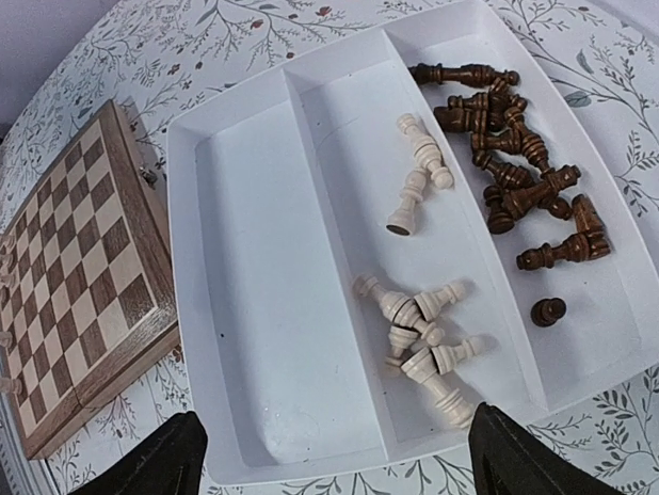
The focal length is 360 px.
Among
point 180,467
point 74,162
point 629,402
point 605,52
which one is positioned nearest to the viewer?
point 180,467

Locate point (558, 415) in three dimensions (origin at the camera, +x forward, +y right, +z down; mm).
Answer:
(160, 127, 93)

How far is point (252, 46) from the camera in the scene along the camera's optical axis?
315mm

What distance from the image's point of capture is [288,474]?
0.566ft

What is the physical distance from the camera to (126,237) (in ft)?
0.841

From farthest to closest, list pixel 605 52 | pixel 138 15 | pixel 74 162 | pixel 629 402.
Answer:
pixel 138 15
pixel 74 162
pixel 605 52
pixel 629 402

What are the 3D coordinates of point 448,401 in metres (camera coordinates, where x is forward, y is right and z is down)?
(0.169, 0.061, 0.079)

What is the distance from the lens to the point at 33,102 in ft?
1.641

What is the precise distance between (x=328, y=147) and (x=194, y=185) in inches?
4.44

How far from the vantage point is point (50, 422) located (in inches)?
9.19

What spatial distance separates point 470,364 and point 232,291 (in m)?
0.157

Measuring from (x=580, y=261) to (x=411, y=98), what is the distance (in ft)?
0.511

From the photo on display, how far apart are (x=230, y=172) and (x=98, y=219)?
131 mm

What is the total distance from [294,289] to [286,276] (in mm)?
10

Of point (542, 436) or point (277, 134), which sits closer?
point (542, 436)

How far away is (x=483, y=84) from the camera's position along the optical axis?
0.726 feet

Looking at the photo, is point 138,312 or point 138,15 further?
point 138,15

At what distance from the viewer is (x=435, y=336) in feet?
0.593

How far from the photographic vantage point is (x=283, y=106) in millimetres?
274

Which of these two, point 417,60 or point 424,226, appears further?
point 417,60

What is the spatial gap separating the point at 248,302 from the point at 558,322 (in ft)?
0.625

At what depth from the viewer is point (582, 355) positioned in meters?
0.163

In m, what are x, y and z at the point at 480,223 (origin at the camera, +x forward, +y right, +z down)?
(0.177, 0.078, -0.012)
